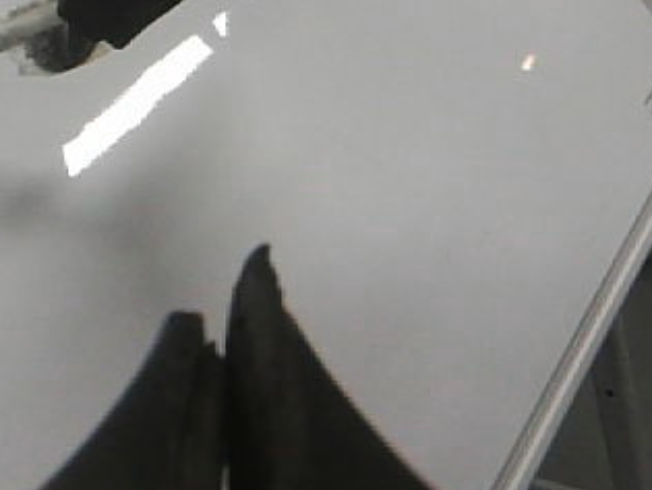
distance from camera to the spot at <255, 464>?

Depth: 9.7 cm.

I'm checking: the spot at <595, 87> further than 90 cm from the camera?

nope

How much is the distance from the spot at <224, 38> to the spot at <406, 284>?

They're about 16.4 cm apart.

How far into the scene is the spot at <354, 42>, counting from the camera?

About 58.6 cm from the camera.

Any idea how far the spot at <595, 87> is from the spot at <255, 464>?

About 64.8 cm, straight-line.

